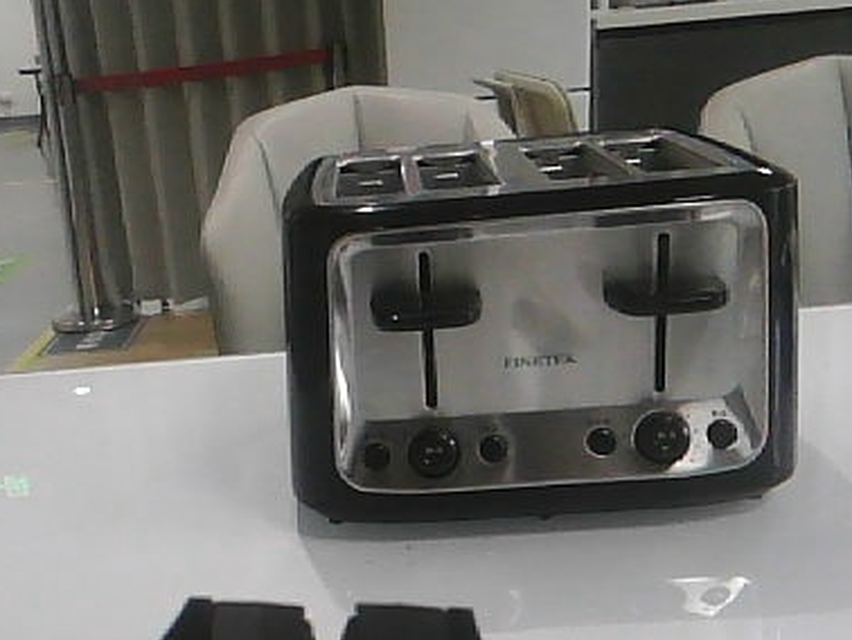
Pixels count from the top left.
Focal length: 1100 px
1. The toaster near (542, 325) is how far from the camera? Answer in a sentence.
The camera sees the toaster near (542, 325) at a depth of 549 millimeters.
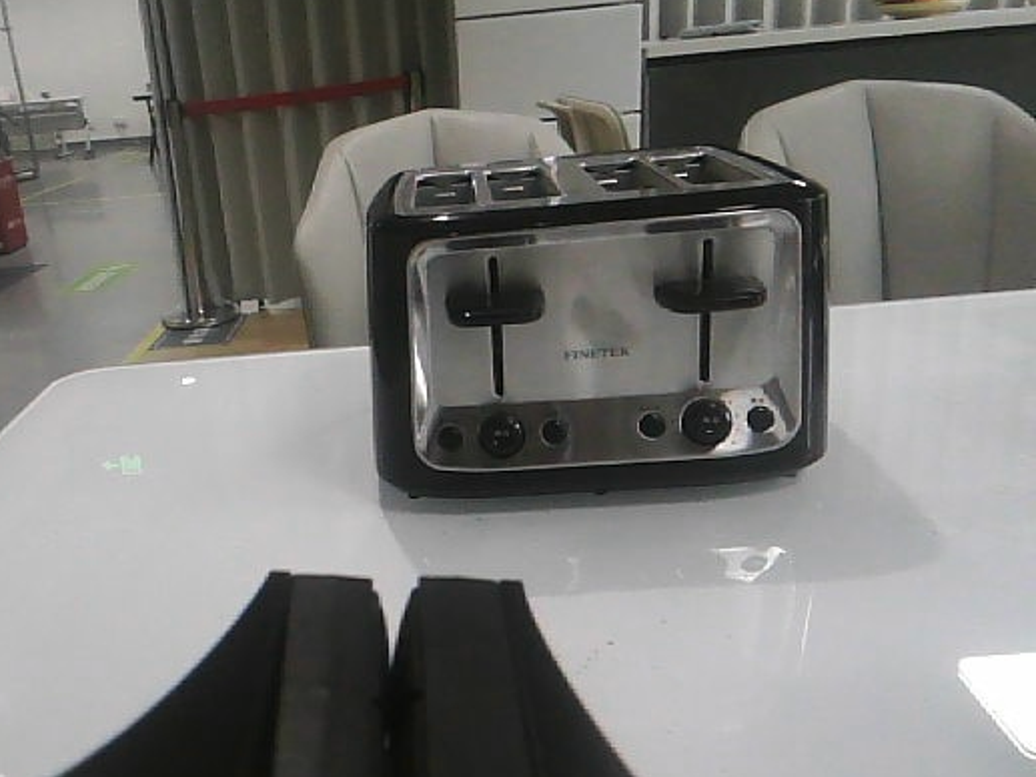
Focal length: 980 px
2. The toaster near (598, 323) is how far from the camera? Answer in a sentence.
The camera sees the toaster near (598, 323) at a depth of 547 millimeters.
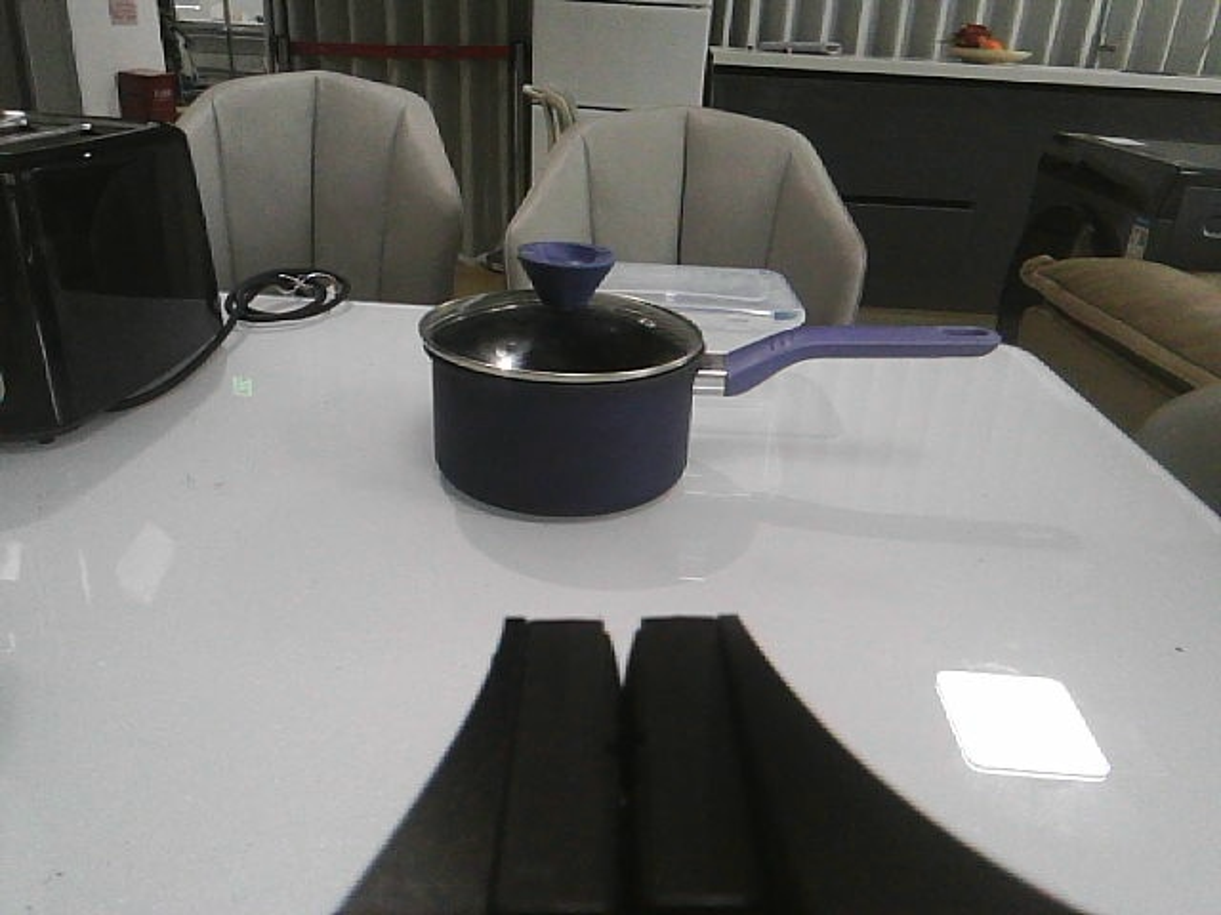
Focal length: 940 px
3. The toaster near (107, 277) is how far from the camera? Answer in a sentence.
The camera sees the toaster near (107, 277) at a depth of 619 millimeters.
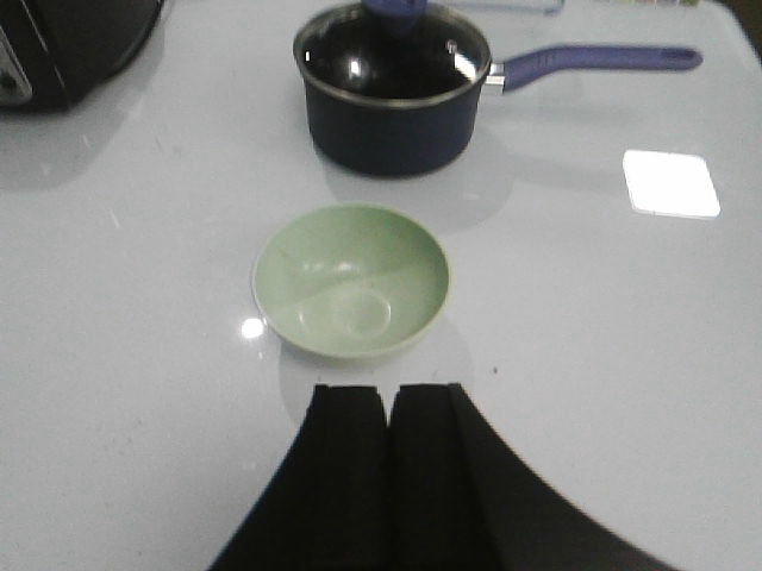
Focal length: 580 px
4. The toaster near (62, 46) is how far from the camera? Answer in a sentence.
The camera sees the toaster near (62, 46) at a depth of 536 millimeters.
